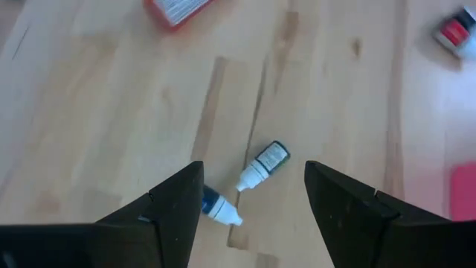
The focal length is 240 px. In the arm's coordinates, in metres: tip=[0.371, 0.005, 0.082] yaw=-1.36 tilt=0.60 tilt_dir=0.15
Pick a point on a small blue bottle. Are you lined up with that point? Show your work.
Small blue bottle: pixel (219, 209)
Spot straight below the gripper: (246, 181)
Offset right in the picture ≈ -0.021 m
Offset up in the picture ≈ -0.020 m
Picture right, in the arm's axes = (cos(yaw), sin(yaw)) = (cos(-1.36), sin(-1.36)) = (0.209, -0.978)
Picture up, in the arm's axes = (-sin(yaw), cos(yaw)) = (0.978, 0.209)
Move = offset right × picture right + offset up × picture up = -0.021 × (0.209, -0.978) + (-0.020) × (0.978, 0.209) = (-0.024, 0.016) m
Target = tip + move = (0.371, 0.005) + (-0.024, 0.016) = (0.347, 0.021) m
Length of the move = √((-0.024)² + 0.016²) = 0.029 m
Lined up (within 0.02 m)? 0.029 ≥ 0.02, so no
